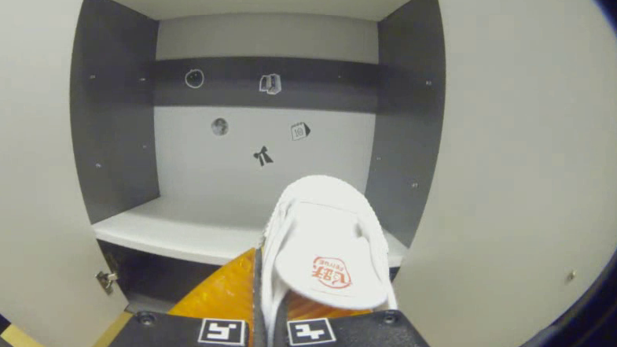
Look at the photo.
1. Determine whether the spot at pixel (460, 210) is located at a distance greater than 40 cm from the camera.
No.
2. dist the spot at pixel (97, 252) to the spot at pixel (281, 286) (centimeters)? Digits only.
33.8
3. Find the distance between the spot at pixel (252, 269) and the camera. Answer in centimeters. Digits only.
12.0
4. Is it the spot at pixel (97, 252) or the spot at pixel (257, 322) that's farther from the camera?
spot at pixel (97, 252)
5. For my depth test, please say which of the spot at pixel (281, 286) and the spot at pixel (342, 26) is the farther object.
spot at pixel (342, 26)
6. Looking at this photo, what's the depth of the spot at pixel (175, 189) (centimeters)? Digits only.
50.0
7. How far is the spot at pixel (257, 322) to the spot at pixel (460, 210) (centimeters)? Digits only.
21.4
